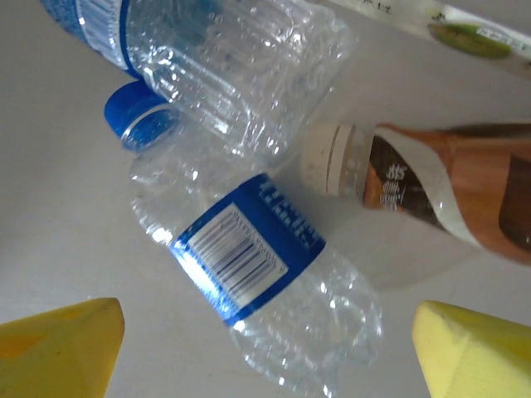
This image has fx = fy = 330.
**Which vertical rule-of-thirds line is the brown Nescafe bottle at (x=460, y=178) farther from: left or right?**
left

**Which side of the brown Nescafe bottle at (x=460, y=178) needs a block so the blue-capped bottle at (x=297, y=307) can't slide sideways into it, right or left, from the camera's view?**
left

